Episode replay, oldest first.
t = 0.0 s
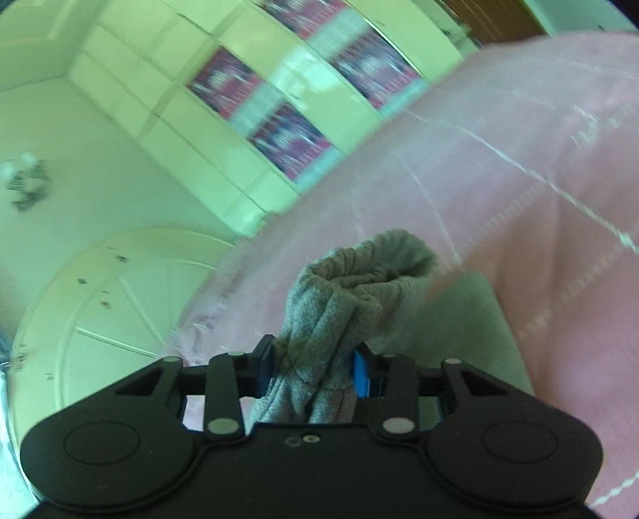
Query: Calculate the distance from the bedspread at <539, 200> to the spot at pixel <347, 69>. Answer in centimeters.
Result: 167cm
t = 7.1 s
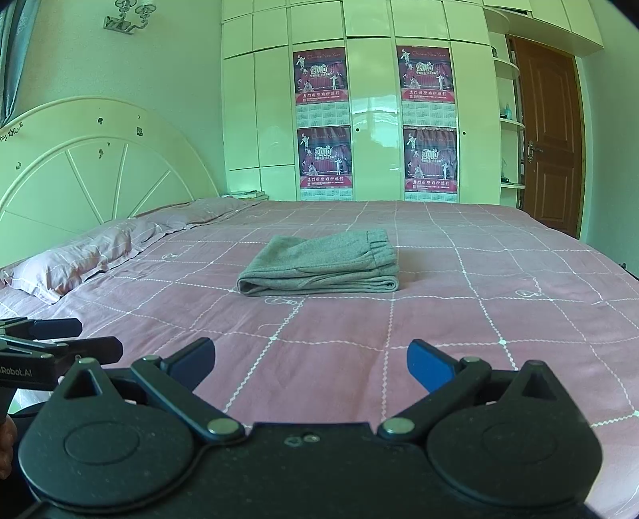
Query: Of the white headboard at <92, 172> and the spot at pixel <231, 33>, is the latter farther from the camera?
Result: Yes
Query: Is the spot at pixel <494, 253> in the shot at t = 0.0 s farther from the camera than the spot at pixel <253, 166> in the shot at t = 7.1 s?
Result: No
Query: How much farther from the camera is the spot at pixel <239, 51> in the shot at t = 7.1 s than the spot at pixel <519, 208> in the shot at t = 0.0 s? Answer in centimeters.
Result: 145cm
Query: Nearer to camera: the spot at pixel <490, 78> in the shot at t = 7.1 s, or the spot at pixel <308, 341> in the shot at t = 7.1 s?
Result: The spot at pixel <308, 341> in the shot at t = 7.1 s
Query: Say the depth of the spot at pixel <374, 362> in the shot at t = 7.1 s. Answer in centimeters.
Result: 32cm
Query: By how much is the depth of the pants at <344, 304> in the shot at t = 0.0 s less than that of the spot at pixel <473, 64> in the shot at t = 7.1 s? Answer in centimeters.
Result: 131cm
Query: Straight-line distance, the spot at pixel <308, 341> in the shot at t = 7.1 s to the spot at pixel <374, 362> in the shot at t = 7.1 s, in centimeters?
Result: 9cm
